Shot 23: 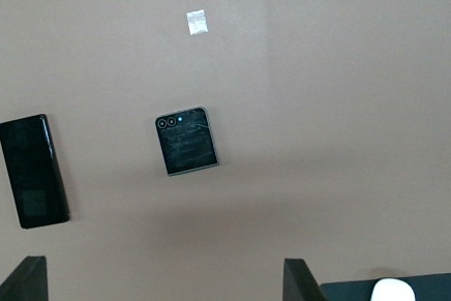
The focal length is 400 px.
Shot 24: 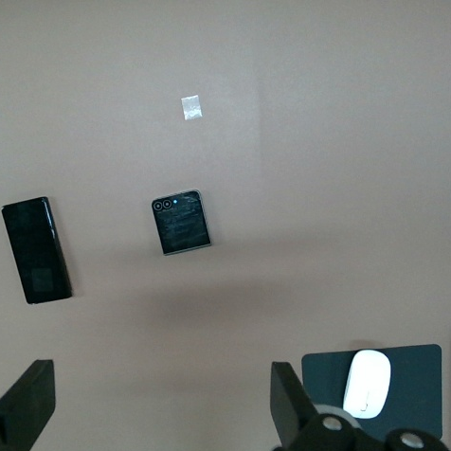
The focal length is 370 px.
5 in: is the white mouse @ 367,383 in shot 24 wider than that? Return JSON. {"result": false}
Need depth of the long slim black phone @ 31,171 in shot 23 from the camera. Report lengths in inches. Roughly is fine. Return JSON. {"result_in": 23}
